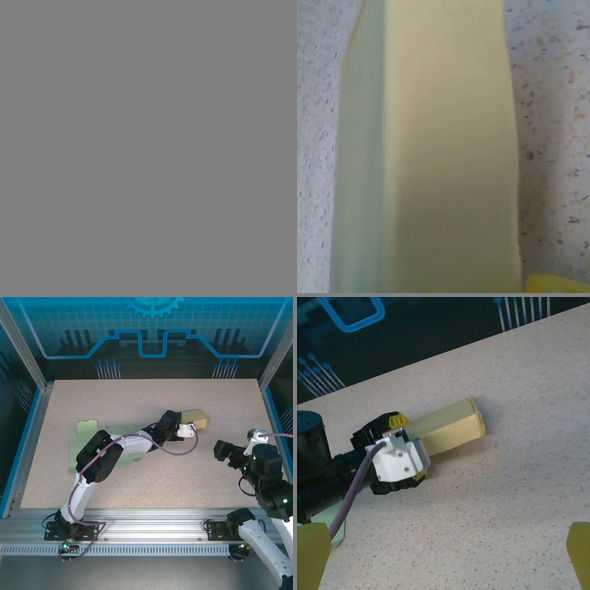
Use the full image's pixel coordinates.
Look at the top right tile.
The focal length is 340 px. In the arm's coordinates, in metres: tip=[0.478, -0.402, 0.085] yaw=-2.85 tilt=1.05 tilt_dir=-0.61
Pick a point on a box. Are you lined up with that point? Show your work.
Box: pixel (428, 159)
Going straight down, the gripper lands at: (406, 290)
Gap right in the picture ≈ 0.013 m
Gap up in the picture ≈ 0.034 m
Picture right, in the arm's axes = (cos(yaw), sin(yaw)) = (cos(-2.85), sin(-2.85)) = (-0.958, -0.287)
Picture up, in the arm's axes = (-sin(yaw), cos(yaw)) = (0.287, -0.958)
Move = gap right × picture right + gap up × picture up = 0.013 × (-0.958, -0.287) + 0.034 × (0.287, -0.958) = (-0.003, -0.036) m
Goal = tip + move = (0.478, -0.402) + (-0.003, -0.036) = (0.475, -0.438) m
Distance to move = √((-0.003)² + (-0.036)²) = 0.036 m
Lined up (within 0.02 m)? 0.036 ≥ 0.02, so no
